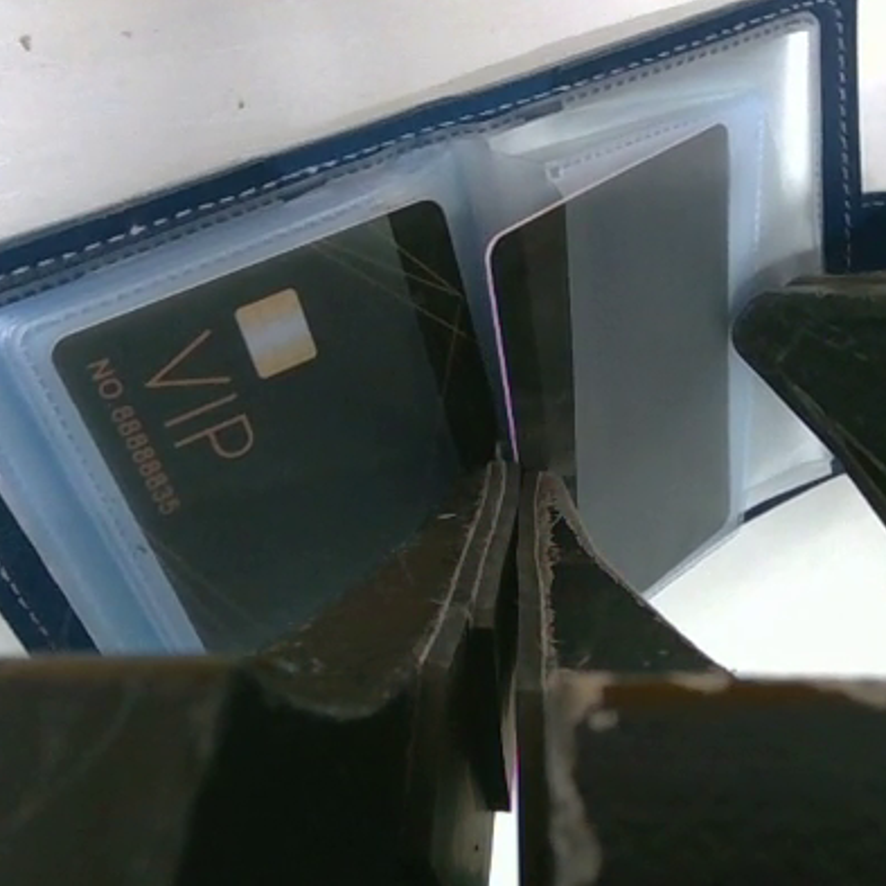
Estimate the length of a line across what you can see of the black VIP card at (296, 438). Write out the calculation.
Real span ≈ 5.3 cm
Opposite edges: (128, 504), (481, 367)
Span in pixels = √((481 - 128)² + (504 - 367)²) = 379 px
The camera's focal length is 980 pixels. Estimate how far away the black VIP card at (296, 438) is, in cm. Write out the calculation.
Depth = focal length · real span / span in pixels = 980 · 5.3 / 379 = 13.7 cm
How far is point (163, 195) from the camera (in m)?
0.13
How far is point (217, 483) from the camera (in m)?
0.14
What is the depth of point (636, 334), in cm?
16.0
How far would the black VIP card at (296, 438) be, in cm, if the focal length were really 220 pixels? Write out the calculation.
Depth = focal length · real span / span in pixels = 220 · 5.3 / 379 = 3.1 cm
